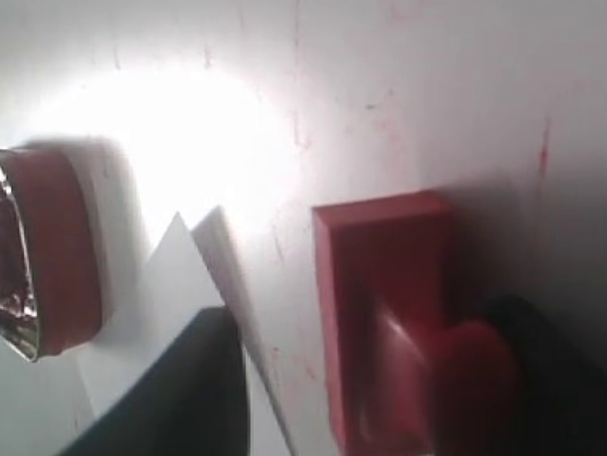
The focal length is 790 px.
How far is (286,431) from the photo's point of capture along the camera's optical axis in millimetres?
198

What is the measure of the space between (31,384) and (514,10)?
35.4 cm

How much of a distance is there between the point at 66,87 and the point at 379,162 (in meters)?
0.18

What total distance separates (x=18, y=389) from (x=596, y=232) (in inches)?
15.11

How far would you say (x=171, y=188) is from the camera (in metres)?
0.23

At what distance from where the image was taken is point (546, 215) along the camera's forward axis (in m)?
0.12

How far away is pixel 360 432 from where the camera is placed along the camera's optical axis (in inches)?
4.80

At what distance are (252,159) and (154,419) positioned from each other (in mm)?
109

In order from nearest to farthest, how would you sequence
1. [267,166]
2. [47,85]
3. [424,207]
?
[424,207], [267,166], [47,85]

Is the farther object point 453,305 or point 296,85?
point 296,85

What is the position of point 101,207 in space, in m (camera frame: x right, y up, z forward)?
(-0.070, 0.007, 0.282)

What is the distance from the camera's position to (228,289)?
21.1cm

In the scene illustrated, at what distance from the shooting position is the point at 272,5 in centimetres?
17.2

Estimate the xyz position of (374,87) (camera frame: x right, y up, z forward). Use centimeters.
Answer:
(1.4, 2.7, 14.8)

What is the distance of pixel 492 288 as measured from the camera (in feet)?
0.43

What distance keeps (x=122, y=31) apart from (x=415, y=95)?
131 millimetres

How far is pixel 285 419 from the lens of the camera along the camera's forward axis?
0.20 m

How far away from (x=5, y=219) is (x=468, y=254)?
0.29m

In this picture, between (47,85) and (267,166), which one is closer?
(267,166)

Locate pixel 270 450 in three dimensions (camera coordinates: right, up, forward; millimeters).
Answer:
(-8, -56, 206)

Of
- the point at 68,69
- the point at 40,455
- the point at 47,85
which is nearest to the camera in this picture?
the point at 68,69

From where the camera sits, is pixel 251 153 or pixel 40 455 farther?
pixel 40 455

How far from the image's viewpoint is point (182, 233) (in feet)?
0.75
